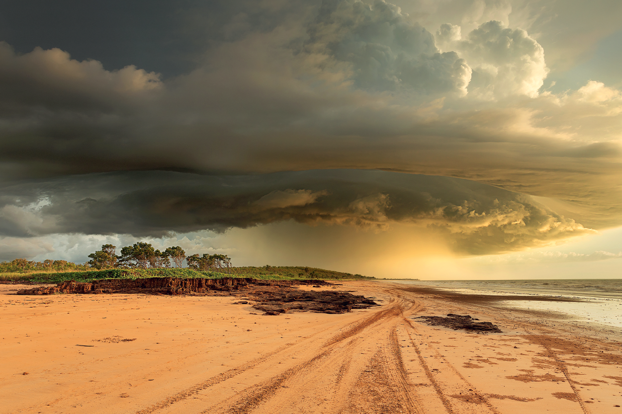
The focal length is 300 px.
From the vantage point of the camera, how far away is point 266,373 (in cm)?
746

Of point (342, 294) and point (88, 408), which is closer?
point (88, 408)

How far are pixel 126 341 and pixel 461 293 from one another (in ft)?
147

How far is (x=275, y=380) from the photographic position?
6.99 meters

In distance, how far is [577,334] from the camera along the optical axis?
13797mm

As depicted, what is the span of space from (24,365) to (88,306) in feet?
43.0

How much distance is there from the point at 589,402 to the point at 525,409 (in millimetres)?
1679

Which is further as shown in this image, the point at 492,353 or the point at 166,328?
the point at 166,328

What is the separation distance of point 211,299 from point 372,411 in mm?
23073

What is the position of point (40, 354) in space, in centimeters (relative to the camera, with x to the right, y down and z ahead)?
(-749, 410, 829)

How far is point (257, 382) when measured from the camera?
677 cm

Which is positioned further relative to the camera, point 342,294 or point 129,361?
point 342,294

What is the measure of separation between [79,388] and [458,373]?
889cm

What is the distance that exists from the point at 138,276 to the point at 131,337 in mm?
33091

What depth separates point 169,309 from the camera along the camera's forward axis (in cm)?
1911

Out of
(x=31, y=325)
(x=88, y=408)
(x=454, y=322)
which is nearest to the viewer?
(x=88, y=408)

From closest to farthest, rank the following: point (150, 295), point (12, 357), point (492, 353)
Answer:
point (12, 357), point (492, 353), point (150, 295)

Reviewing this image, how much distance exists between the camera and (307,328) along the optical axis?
1397cm

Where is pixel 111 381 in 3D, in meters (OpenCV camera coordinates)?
(-4.46, 3.90, 6.68)

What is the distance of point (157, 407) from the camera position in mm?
5473

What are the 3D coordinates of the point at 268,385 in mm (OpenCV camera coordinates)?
(-951, 3976, 6656)

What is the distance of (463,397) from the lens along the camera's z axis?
6348 mm

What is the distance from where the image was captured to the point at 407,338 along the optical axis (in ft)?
39.9
